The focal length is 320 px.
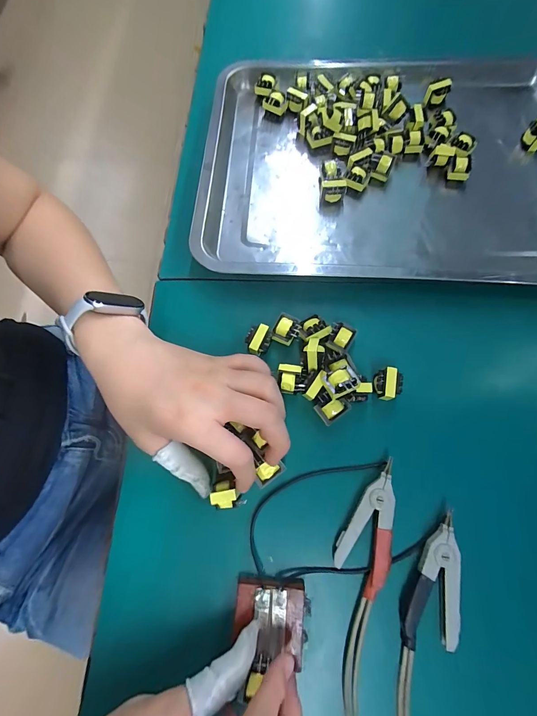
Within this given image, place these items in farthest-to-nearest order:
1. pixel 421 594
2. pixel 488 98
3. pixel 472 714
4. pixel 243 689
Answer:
pixel 488 98, pixel 472 714, pixel 421 594, pixel 243 689

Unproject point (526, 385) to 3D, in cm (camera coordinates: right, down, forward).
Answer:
(25.8, 2.7, 32.0)

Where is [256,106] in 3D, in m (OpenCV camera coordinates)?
(-0.013, -0.301, 0.377)

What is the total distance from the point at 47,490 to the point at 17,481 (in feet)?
0.102

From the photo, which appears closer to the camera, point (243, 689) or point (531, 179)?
point (243, 689)

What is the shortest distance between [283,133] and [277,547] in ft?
1.393

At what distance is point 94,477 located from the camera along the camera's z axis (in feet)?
1.288

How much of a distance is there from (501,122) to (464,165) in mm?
89

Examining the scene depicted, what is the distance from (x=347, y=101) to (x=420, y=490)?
43.8cm

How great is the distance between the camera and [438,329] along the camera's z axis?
327 mm

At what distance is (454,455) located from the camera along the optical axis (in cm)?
34.7

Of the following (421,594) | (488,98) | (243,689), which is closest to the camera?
(243,689)

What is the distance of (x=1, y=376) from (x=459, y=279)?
0.445 m

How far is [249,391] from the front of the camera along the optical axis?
23.2cm

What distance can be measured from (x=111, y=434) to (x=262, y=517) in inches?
9.26

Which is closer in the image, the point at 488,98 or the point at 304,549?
the point at 304,549

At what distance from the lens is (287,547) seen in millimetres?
258

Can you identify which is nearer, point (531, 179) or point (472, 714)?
point (472, 714)

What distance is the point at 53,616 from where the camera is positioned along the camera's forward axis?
13.86 inches

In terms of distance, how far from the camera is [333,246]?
318mm

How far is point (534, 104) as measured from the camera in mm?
336

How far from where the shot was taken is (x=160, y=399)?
22.3 centimetres

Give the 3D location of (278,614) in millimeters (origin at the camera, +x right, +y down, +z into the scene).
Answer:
(7, 179, 234)
